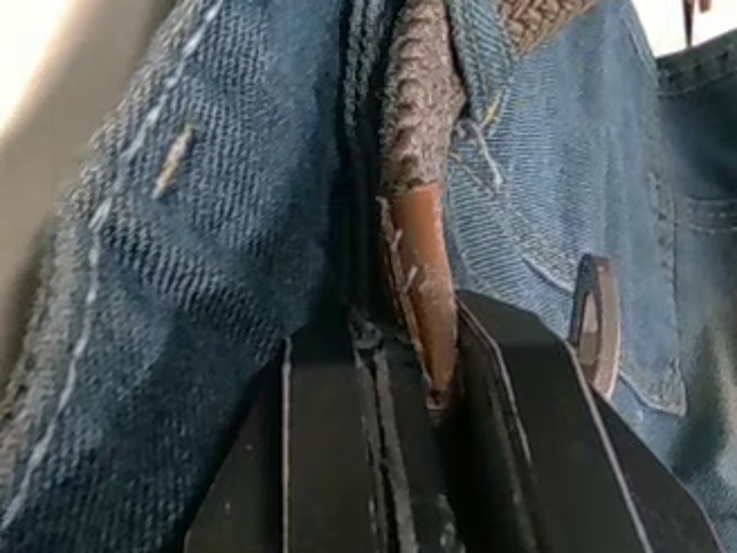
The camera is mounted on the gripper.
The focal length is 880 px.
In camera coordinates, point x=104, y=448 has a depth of 2.8 inches.
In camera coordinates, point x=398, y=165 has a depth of 3.8 inches.
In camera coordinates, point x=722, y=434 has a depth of 12.6 inches.
